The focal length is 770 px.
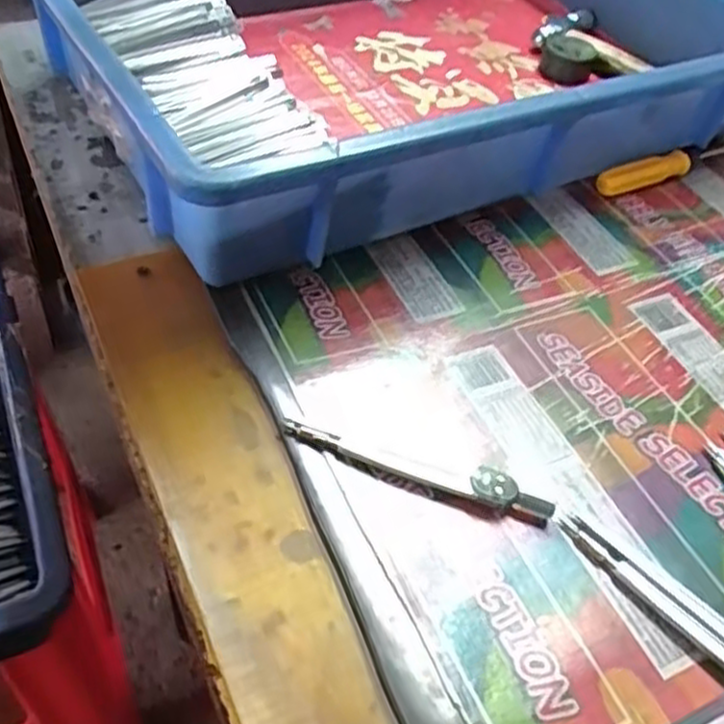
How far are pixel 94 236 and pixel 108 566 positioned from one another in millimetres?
660

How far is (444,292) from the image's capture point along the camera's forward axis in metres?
0.396

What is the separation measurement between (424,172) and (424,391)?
4.23 inches

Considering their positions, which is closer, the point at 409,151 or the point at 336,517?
the point at 336,517

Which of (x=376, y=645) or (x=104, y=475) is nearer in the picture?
(x=376, y=645)

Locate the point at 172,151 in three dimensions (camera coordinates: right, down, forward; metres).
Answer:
(-0.081, -0.090, 0.319)

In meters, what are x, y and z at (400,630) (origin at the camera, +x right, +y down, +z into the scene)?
(0.013, 0.092, 0.275)

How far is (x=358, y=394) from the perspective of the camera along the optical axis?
0.341 m

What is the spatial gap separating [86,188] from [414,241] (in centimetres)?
18.4

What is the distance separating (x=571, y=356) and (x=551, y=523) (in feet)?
0.314

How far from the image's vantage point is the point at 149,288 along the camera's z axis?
1.201 ft

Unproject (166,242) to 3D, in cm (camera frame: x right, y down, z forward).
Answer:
(-10.0, -6.1, 38.3)

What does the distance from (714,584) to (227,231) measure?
9.55 inches

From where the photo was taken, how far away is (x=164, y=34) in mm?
458

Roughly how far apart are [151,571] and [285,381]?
2.225 feet

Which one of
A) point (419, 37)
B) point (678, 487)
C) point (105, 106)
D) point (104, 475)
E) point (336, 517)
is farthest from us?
point (104, 475)

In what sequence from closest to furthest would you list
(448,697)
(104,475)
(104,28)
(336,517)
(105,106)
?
(448,697)
(336,517)
(105,106)
(104,28)
(104,475)

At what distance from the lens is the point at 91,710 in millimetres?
659

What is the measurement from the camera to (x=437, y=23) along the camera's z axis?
0.578 m

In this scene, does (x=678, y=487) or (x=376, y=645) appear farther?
(x=678, y=487)

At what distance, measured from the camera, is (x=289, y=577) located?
0.286 meters

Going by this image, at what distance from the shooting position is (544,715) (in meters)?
0.267

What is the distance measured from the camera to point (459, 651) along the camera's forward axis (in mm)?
274
